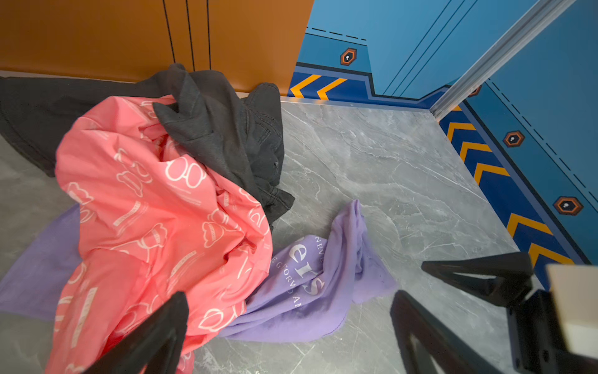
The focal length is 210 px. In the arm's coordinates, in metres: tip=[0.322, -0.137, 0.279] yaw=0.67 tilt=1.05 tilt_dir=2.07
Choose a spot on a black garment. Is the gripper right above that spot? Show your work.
Black garment: pixel (227, 130)
Spot straight below the gripper: (244, 316)
Error right in the picture ≈ -0.054 m
Error up in the picture ≈ 0.207 m
Picture right, in the arm's axes = (cos(yaw), sin(yaw)) = (cos(0.67), sin(0.67)) = (0.784, 0.621)
Picture up, in the arm's axes = (-sin(yaw), cos(yaw)) = (-0.621, 0.784)
Move = error right · picture right + error up · picture up = -0.054 · (0.784, 0.621) + 0.207 · (-0.621, 0.784) = (-0.171, 0.129) m
Goal = tip + move = (0.322, -0.137) + (-0.171, 0.129) = (0.151, -0.008) m
Length of the move = √((-0.171)² + 0.129²) = 0.214 m
Lined up (within 0.02 m)? 0.214 ≥ 0.02, so no
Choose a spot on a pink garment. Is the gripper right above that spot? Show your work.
Pink garment: pixel (175, 231)
Spot straight below the gripper: (244, 316)
Error right in the picture ≈ -0.095 m
Error up in the picture ≈ 0.083 m
Picture right, in the arm's axes = (cos(yaw), sin(yaw)) = (cos(0.67), sin(0.67)) = (0.784, 0.621)
Picture up, in the arm's axes = (-sin(yaw), cos(yaw)) = (-0.621, 0.784)
Move = error right · picture right + error up · picture up = -0.095 · (0.784, 0.621) + 0.083 · (-0.621, 0.784) = (-0.126, 0.006) m
Goal = tip + move = (0.322, -0.137) + (-0.126, 0.006) = (0.196, -0.131) m
Length of the move = √((-0.126)² + 0.006²) = 0.126 m
Lined up (within 0.02 m)? 0.126 ≥ 0.02, so no
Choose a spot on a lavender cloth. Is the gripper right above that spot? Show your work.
Lavender cloth: pixel (325, 274)
Spot straight below the gripper: (244, 316)
Error right in the picture ≈ 0.110 m
Error up in the picture ≈ 0.049 m
Picture right, in the arm's axes = (cos(yaw), sin(yaw)) = (cos(0.67), sin(0.67)) = (0.784, 0.621)
Picture up, in the arm's axes = (-sin(yaw), cos(yaw)) = (-0.621, 0.784)
Move = error right · picture right + error up · picture up = 0.110 · (0.784, 0.621) + 0.049 · (-0.621, 0.784) = (0.056, 0.107) m
Goal = tip + move = (0.322, -0.137) + (0.056, 0.107) = (0.378, -0.030) m
Length of the move = √(0.056² + 0.107²) = 0.121 m
Lined up (within 0.02 m)? 0.121 ≥ 0.02, so no
